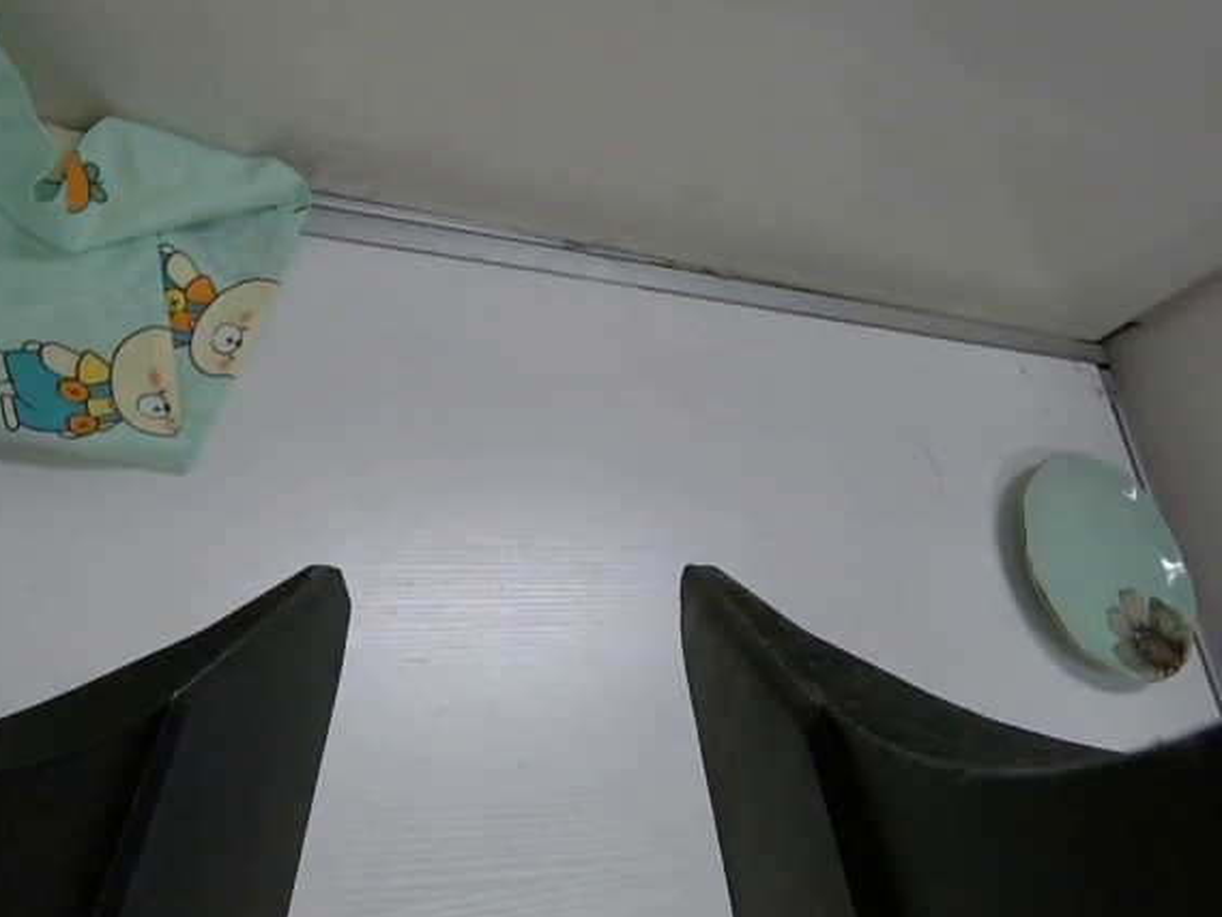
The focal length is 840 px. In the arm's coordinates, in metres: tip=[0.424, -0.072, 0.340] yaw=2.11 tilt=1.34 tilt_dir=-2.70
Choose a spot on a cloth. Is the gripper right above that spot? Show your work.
Cloth: at (59, 288)
Spot straight below the gripper: (290, 773)
Gap right in the picture ≈ -0.156 m
Gap up in the picture ≈ 0.250 m
Picture right, in the arm's axes = (cos(yaw), sin(yaw)) = (cos(2.11), sin(2.11)) = (-0.513, 0.858)
Picture up, in the arm's axes = (-sin(yaw), cos(yaw)) = (-0.858, -0.513)
Move = gap right · picture right + gap up · picture up = -0.156 · (-0.513, 0.858) + 0.250 · (-0.858, -0.513) = (-0.134, -0.262) m
New position = tip + move = (0.424, -0.072) + (-0.134, -0.262) = (0.290, -0.334) m
Length of the move = √((-0.134)² + (-0.262)²) = 0.294 m
Lined up (within 0.02 m)? 0.294 ≥ 0.02, so no
